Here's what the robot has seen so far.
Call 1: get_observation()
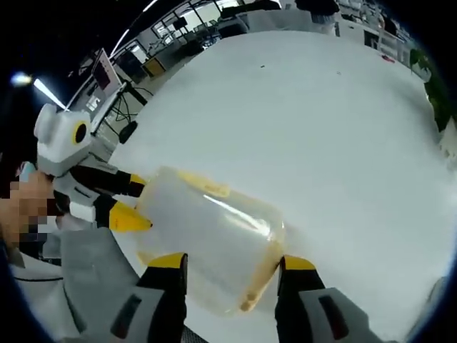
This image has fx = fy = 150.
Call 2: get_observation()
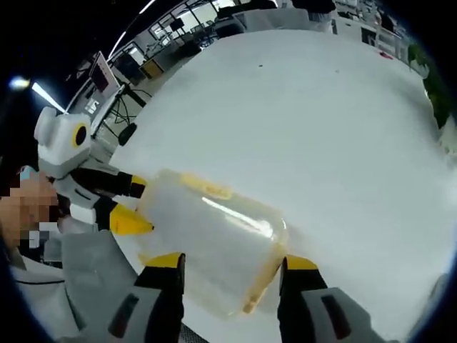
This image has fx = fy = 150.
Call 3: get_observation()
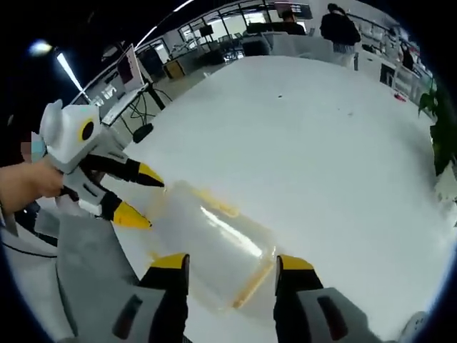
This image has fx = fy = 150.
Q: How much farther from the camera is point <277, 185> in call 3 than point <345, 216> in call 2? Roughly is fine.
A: 11 cm
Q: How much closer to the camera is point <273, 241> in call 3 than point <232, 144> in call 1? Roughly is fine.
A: 5 cm
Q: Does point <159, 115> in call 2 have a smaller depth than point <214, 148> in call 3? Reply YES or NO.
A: NO
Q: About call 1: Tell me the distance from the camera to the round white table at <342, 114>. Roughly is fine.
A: 19 cm
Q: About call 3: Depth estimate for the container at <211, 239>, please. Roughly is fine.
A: 23 cm
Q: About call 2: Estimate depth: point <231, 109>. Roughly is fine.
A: 29 cm
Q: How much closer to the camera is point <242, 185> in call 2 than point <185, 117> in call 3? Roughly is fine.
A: 25 cm
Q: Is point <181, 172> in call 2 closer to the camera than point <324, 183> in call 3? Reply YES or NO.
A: NO
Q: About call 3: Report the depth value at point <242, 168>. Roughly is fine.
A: 29 cm
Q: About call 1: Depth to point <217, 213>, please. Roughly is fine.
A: 20 cm
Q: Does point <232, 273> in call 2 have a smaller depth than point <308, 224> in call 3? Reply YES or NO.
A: YES
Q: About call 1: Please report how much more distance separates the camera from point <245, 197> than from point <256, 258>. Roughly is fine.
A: 4 cm
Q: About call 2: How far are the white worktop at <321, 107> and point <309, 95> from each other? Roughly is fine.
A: 4 cm
